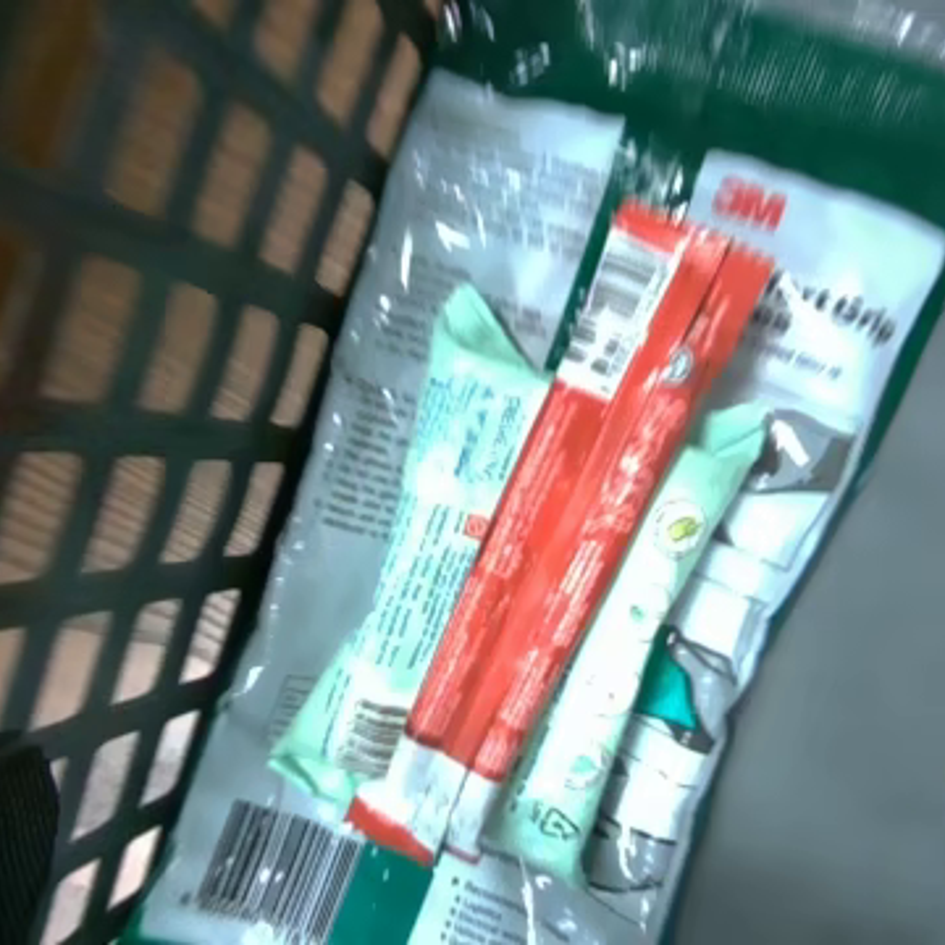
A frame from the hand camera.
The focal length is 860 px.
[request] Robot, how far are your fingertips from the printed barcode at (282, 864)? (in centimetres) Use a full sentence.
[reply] The straight-line distance between the gripper tips and the printed barcode at (282, 864) is 16.8 cm.
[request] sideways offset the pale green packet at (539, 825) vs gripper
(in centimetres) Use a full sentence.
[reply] Relative to the jaws, the side-to-side position of the pale green packet at (539, 825) is 0.8 cm right.
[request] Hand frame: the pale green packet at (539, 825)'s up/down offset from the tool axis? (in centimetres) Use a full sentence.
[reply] The up/down offset of the pale green packet at (539, 825) from the tool axis, in the tool frame, is 9.1 cm down.
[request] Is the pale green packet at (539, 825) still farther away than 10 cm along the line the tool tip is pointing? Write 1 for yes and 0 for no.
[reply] 0
